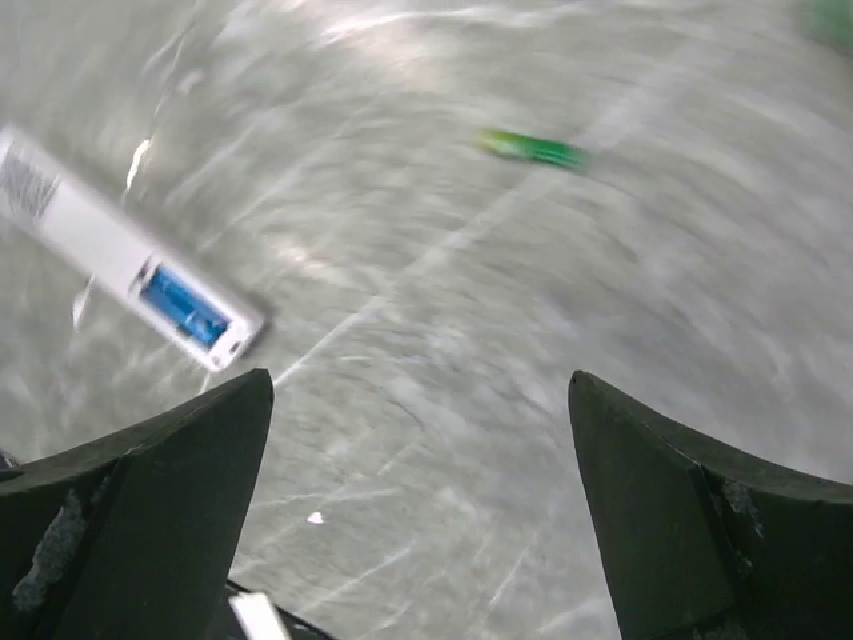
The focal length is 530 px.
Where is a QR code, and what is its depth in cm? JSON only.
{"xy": [31, 190], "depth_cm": 25.3}
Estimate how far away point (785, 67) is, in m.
0.23
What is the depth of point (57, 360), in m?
0.30
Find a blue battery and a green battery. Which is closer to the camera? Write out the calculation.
Blue battery: pixel (164, 292), depth ≈ 26.2 cm
Green battery: pixel (511, 146), depth ≈ 23.8 cm
Compare the depths: 23.8 < 26.2
Closer: green battery
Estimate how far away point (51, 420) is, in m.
0.31
